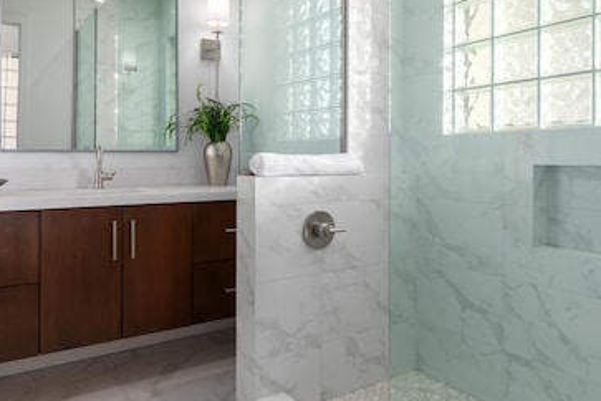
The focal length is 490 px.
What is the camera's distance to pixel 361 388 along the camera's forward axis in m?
2.13

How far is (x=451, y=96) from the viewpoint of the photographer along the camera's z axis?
1801mm

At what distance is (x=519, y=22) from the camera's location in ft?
5.03

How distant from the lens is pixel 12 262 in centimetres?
178

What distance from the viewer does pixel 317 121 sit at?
6.98ft

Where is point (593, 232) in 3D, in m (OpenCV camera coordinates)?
(0.82, 0.09, 1.43)

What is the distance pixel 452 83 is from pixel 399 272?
2.44ft

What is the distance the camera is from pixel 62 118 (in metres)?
2.35

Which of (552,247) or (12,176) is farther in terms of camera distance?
(12,176)

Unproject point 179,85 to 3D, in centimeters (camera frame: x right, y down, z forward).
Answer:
(-66, -64, 265)

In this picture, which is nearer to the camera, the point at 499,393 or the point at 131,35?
the point at 499,393

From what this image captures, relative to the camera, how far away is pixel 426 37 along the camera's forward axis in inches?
74.7

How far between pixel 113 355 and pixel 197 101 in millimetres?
1376

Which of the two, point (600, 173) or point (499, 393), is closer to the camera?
point (600, 173)

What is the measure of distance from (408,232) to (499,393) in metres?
0.62

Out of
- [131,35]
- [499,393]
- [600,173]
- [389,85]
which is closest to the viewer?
[600,173]

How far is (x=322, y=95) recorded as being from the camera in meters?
2.12

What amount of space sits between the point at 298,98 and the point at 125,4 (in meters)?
1.11

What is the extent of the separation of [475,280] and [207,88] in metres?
1.75

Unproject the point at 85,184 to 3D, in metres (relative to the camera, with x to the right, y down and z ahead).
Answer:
(-1.08, -0.08, 2.44)

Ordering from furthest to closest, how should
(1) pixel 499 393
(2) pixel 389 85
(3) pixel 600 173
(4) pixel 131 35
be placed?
(4) pixel 131 35, (2) pixel 389 85, (1) pixel 499 393, (3) pixel 600 173

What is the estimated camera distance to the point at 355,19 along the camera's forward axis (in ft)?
6.72

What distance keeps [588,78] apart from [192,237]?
5.20 feet
